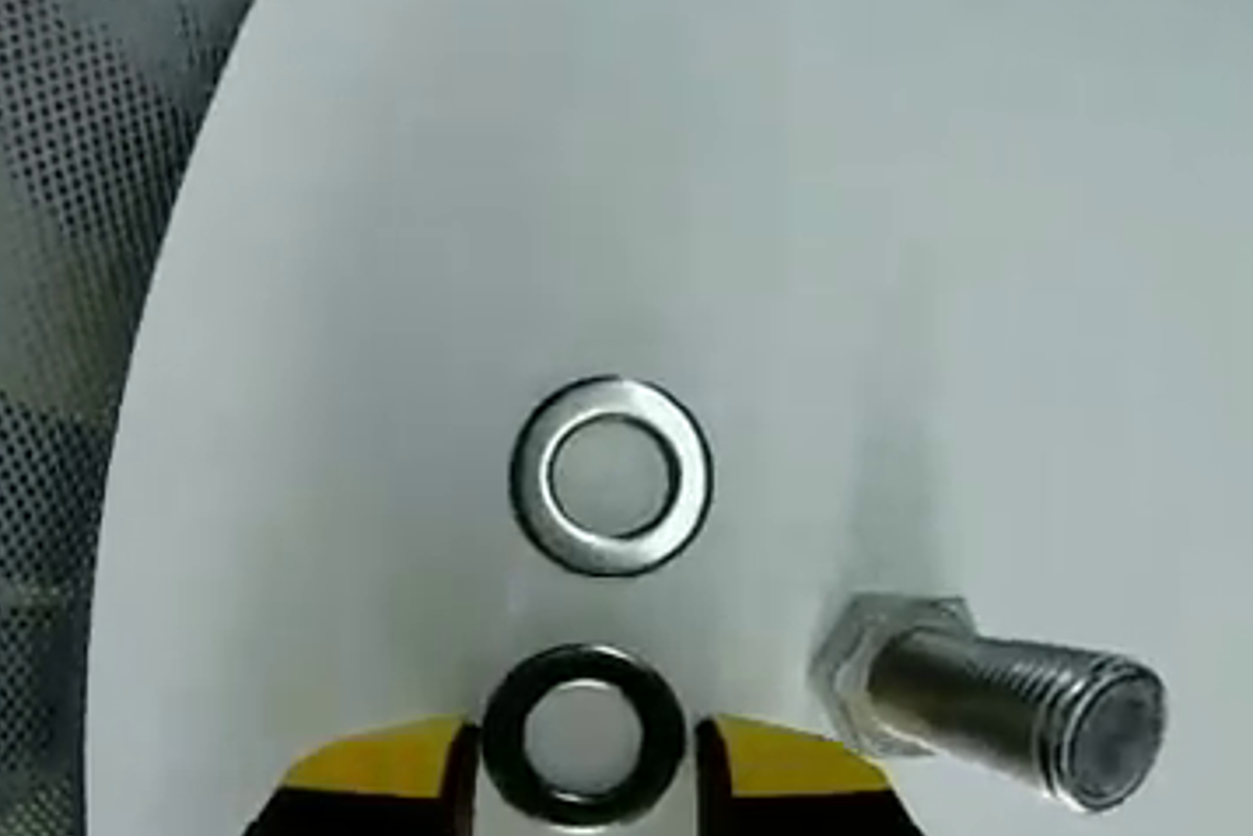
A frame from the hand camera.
Give me the depth of the washer at (x=589, y=404). Measure in meters. Digits only.
0.135

check: width of the washer at (x=589, y=404) < 0.017 m?
no

